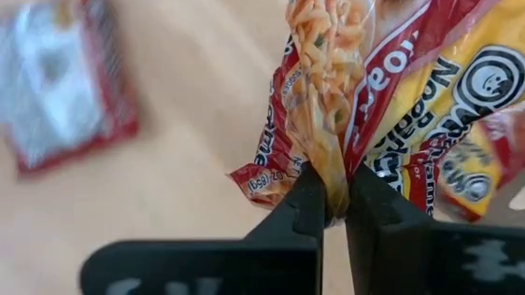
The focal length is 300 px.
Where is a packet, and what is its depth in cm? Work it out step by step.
Position in the image: (67, 105)
Endpoints: (41, 2), (77, 155)
Span in pixels = sqrt((77 - 41)**2 + (155 - 2)**2) = 157 px
Real span ~ 14.1 cm
Depth = focal length * real span / span in pixels = 300 * 14.1 / 157 = 26.9 cm
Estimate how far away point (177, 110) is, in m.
0.274
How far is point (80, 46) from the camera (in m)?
0.270
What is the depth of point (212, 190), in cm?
27.4
